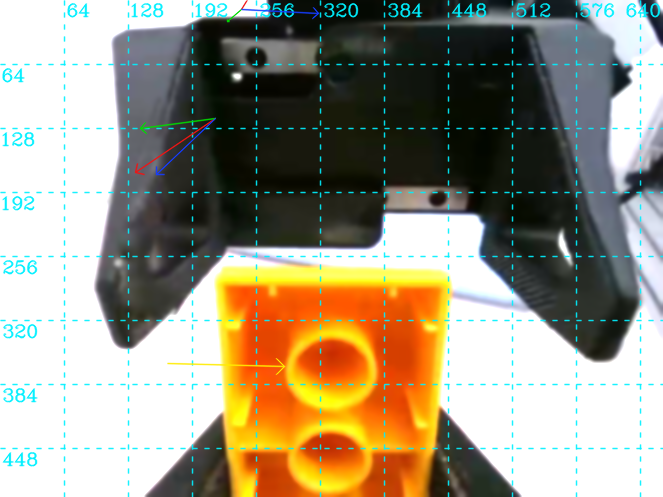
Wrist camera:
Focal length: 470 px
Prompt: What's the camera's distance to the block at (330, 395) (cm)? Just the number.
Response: 6.8

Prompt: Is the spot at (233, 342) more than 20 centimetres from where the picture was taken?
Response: no

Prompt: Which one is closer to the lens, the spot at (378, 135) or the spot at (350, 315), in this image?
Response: spot at (350, 315)

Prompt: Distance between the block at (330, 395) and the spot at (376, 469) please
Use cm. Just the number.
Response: 1.8

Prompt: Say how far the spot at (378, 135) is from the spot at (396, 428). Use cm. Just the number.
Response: 8.7

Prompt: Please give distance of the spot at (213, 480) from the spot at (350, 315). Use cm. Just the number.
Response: 3.0

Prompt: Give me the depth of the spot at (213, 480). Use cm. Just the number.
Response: 6.4

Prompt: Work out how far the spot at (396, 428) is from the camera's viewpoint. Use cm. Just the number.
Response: 7.3

